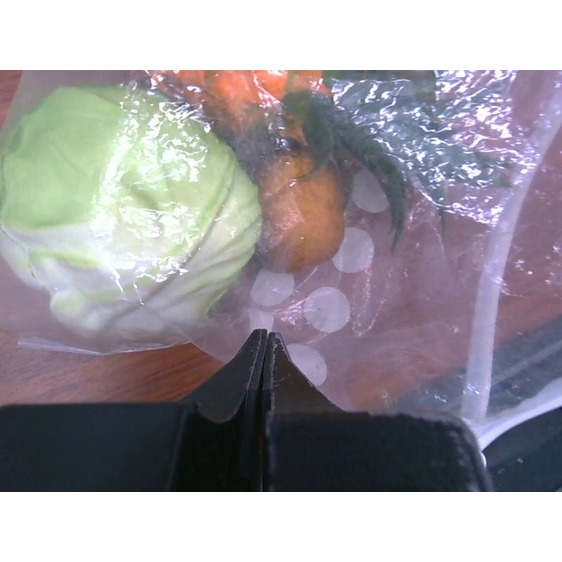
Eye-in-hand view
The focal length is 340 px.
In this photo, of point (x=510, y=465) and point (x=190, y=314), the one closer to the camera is point (x=190, y=314).
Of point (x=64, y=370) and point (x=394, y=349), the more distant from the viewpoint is point (x=394, y=349).
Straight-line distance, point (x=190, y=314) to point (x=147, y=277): 1.1 in.
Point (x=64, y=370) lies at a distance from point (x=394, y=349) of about 8.8 in.
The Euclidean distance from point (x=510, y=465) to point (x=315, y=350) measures 8.0 in.
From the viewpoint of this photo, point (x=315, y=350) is 9.5 in away.
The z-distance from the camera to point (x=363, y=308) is 10.0 in.
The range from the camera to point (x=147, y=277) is 4.3 in.
